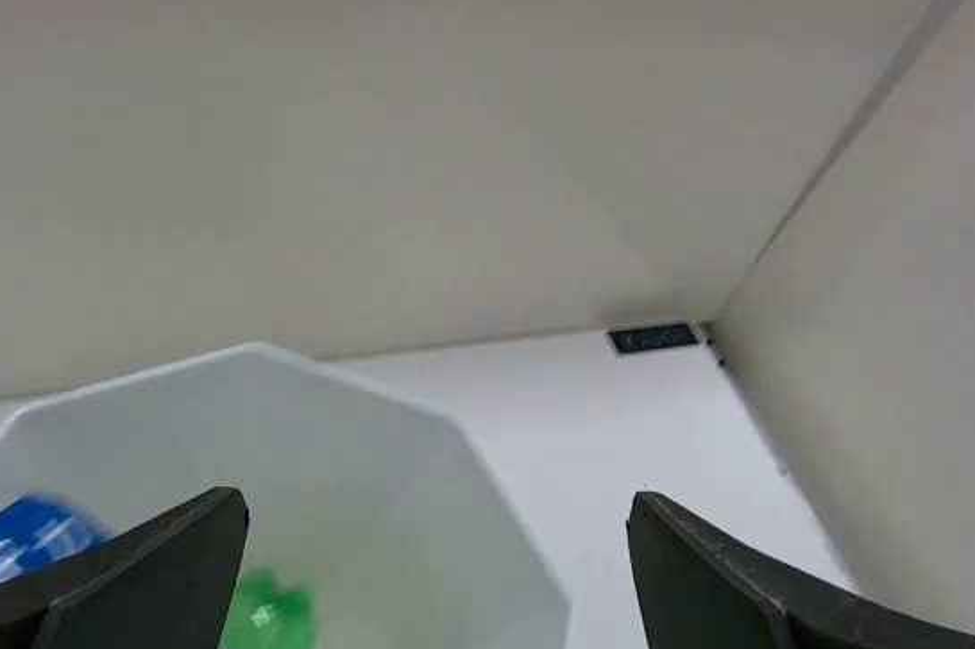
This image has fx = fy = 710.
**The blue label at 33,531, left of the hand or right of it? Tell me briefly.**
Relative to the gripper, the blue label at 33,531 is on the left.

